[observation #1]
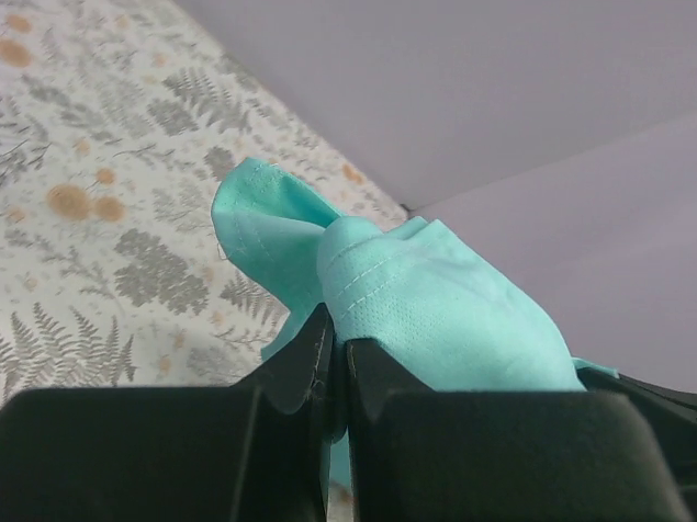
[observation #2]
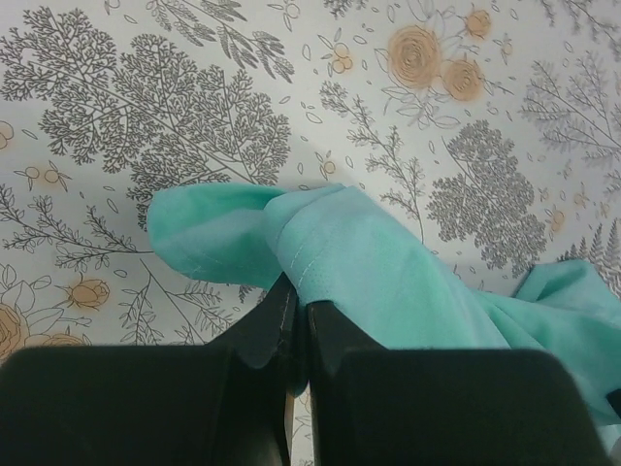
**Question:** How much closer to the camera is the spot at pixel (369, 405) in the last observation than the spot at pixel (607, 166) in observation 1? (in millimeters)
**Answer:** 854

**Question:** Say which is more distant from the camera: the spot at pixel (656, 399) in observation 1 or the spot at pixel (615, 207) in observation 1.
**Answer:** spot at pixel (615, 207) in observation 1

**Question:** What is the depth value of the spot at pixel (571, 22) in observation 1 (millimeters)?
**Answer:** 665

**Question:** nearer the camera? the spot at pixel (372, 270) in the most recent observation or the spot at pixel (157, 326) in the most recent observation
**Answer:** spot at pixel (372, 270) in the most recent observation

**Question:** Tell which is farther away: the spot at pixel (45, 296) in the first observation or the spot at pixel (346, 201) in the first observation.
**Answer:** spot at pixel (346, 201) in the first observation

